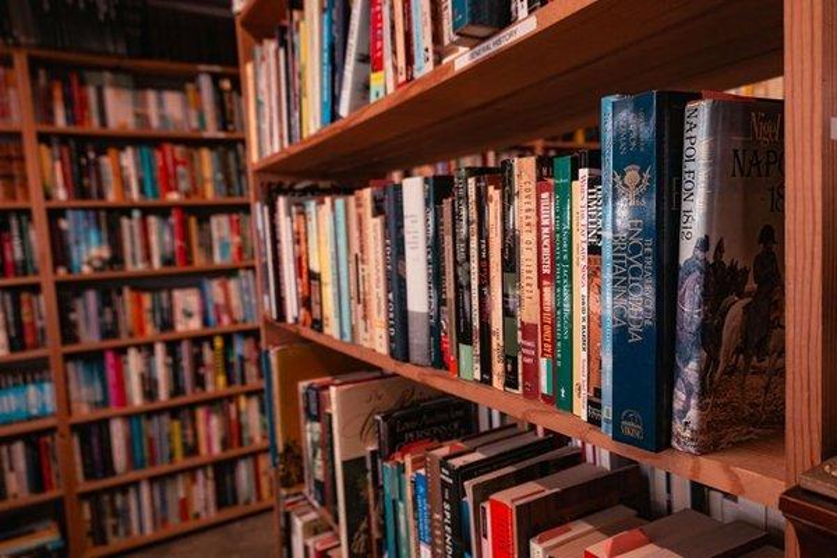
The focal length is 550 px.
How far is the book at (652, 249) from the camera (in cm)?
46.5
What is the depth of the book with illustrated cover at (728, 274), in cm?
44.6
